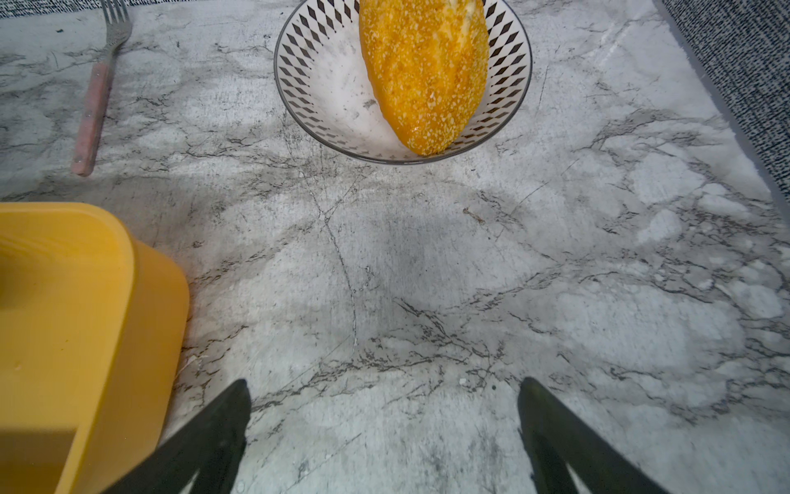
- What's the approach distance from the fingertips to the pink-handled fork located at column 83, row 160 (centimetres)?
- 18.1 cm in the pointing direction.
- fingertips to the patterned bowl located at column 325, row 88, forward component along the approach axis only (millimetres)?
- The patterned bowl located at column 325, row 88: 224 mm.
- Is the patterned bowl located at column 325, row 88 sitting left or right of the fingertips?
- Should be left.
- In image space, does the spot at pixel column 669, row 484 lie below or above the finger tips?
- In the picture, the spot at pixel column 669, row 484 is below the finger tips.
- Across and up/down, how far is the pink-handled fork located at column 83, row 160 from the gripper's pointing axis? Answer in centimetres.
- Shift 26.7 cm left and 3.8 cm up.
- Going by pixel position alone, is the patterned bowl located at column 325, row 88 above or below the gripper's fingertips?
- The patterned bowl located at column 325, row 88 appears above the gripper's fingertips in the image.
